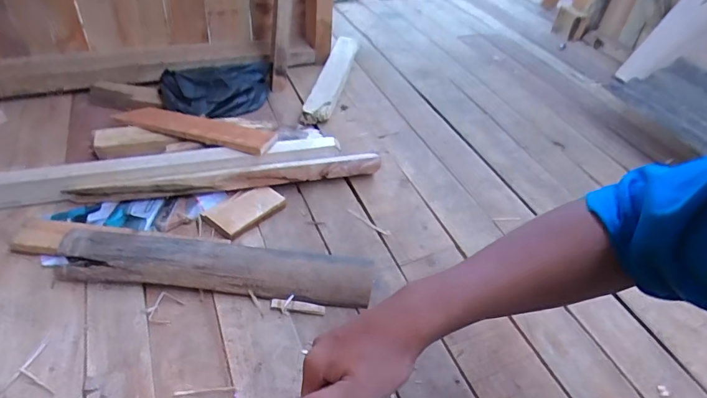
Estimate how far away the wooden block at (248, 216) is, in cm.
71.6
